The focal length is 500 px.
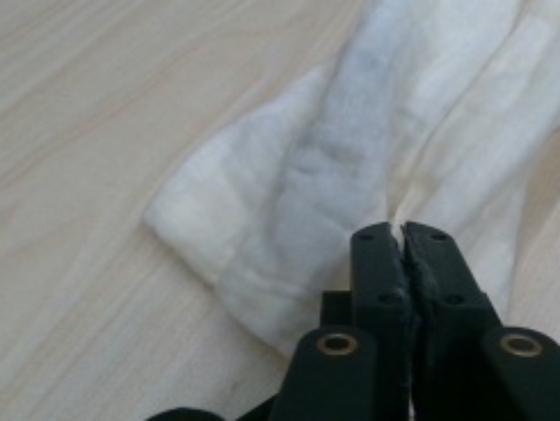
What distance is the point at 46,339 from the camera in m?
0.139

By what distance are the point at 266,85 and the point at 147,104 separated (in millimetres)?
40

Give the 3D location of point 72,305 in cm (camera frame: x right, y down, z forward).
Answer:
(-5.6, 2.6, 14.3)

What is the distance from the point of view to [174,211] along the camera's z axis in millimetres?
127

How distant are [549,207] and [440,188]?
0.190 ft

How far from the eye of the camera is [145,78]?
0.181 metres

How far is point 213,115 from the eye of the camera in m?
0.170

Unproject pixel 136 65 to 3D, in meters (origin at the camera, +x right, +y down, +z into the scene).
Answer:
(-0.049, -0.051, 0.185)

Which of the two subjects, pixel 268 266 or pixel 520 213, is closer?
pixel 268 266

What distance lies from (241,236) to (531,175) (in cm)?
9.0

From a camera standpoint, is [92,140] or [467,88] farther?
[92,140]

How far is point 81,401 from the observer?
13.0cm

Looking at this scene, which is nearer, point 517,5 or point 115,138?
point 517,5

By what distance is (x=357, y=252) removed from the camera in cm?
9.0

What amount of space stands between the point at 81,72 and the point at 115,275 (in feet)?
0.265

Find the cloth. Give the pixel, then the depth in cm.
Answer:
[385,131], 10.9 cm

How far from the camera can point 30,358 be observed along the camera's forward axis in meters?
0.138

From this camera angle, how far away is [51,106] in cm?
18.0
